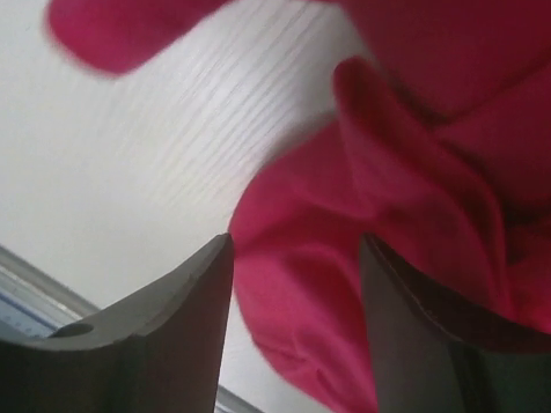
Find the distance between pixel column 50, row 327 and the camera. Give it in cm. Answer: 41.0 cm
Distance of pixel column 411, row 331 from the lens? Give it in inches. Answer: 3.2 in
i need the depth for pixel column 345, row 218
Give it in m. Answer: 0.145 m
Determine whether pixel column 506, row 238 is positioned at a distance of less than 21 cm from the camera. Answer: yes
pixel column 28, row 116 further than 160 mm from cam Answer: yes
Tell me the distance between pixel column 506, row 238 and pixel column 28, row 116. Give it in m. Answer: 0.199 m
